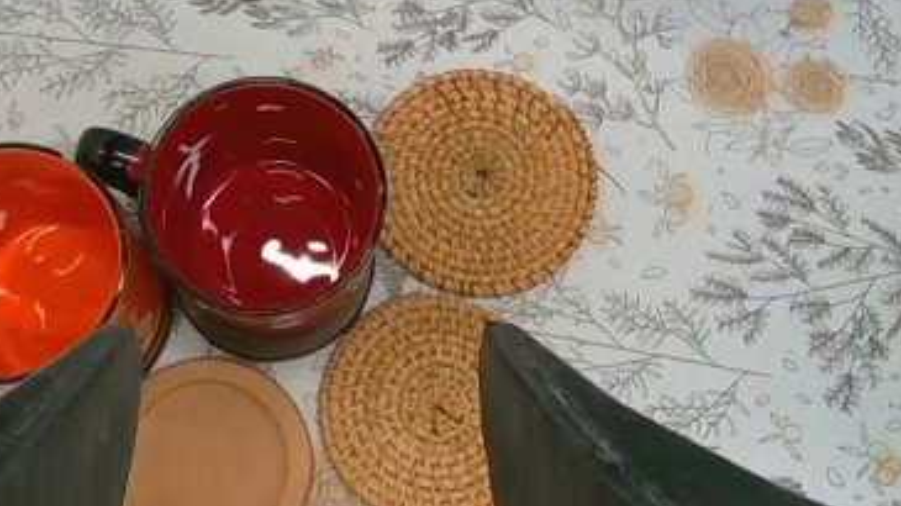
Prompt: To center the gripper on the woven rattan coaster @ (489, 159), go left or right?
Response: right

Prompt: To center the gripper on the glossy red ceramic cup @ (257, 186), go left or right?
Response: left

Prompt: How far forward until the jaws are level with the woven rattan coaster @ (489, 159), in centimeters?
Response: 22.4cm more.

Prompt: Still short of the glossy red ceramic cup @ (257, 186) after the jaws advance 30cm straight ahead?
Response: No

